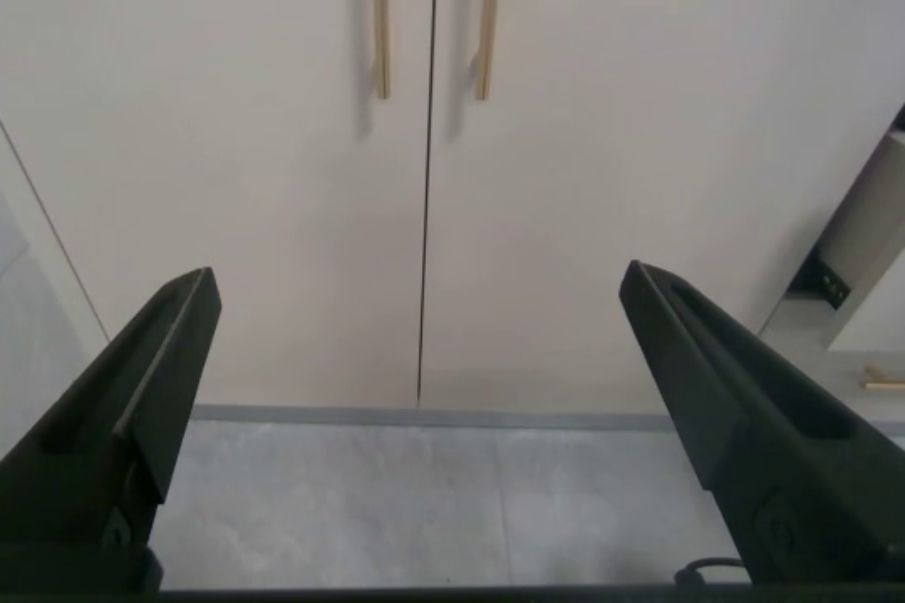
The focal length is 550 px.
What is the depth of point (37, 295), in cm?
60.3
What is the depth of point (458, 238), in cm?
55.4
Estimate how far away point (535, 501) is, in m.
0.767
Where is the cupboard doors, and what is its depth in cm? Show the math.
Position in the image: (604, 168)
Opposite edges: (429, 206), (837, 206)
Size in the image = 837 - 429 = 408 px
True size ≈ 39.1 cm
Depth = focal length * true size / size in the image = 550 * 39.1 / 408 = 52.7 cm
